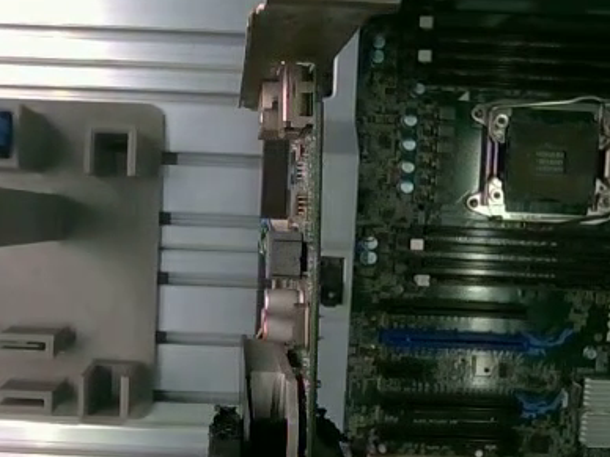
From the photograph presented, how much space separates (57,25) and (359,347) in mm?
288

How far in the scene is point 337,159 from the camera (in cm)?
24.3

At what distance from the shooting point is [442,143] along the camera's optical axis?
0.40 meters

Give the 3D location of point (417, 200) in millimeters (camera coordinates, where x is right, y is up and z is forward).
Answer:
(70, 18, 400)

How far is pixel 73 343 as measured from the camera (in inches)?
15.53

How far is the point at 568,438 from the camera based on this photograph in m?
0.41

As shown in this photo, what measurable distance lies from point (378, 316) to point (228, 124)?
157mm

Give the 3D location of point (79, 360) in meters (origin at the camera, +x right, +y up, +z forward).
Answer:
(-0.149, -0.087, 0.395)

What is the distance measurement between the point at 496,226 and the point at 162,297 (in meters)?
0.22

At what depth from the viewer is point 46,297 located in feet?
1.29

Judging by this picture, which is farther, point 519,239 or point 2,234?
point 519,239

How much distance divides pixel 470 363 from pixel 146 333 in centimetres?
21.1

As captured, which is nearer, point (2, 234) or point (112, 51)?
point (2, 234)

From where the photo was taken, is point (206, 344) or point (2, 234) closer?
point (2, 234)

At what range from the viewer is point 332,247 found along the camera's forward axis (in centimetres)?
24.4

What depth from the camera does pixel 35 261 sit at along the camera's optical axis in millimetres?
391

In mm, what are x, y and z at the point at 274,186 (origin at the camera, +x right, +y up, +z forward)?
(-20, 27, 393)

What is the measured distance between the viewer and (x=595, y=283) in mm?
410

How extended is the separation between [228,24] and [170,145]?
0.287 feet

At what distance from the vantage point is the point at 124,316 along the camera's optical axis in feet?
1.30

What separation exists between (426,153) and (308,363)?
0.934 ft
